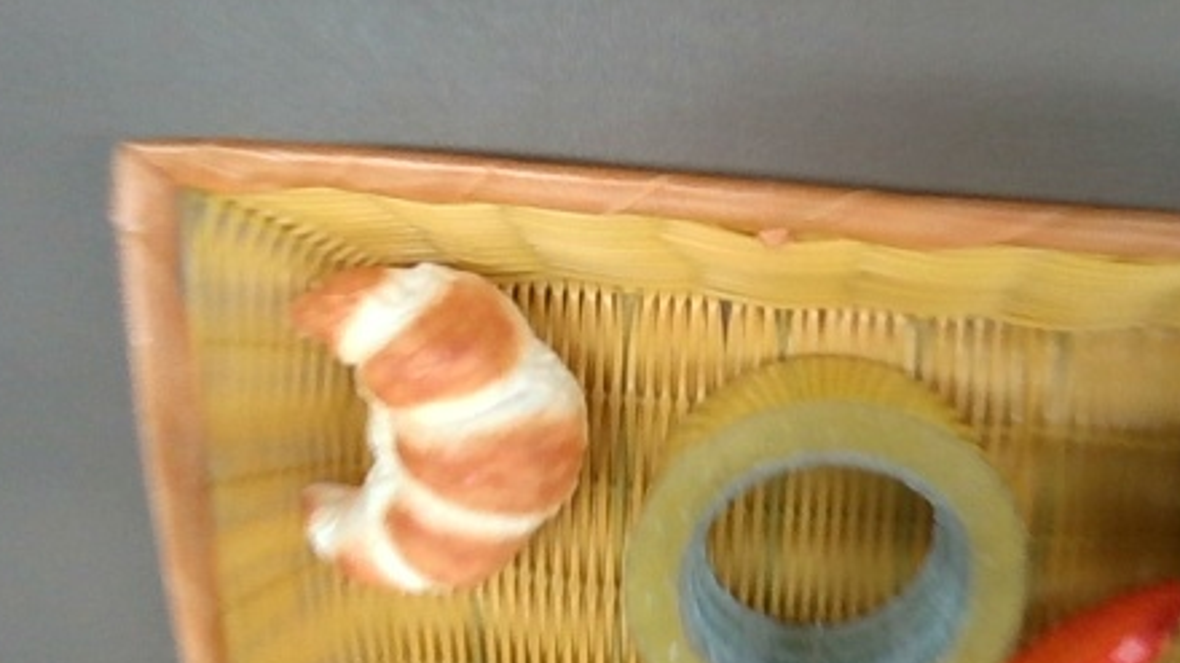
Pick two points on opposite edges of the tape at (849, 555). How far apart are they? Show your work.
Actual span ≈ 11.0 cm
Edges: (628, 555), (1025, 555)
Apparent span = 1025 - 628 = 397 px
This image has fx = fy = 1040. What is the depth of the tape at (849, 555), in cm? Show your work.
Depth = focal length × actual span / apparent span = 1040 × 11.0 / 397 = 28.8 cm
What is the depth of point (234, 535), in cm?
29.4
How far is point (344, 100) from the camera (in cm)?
30.3
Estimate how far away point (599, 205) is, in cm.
24.9
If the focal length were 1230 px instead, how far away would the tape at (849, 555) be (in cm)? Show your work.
Depth = focal length × actual span / apparent span = 1230 × 11.0 / 397 = 34.1 cm
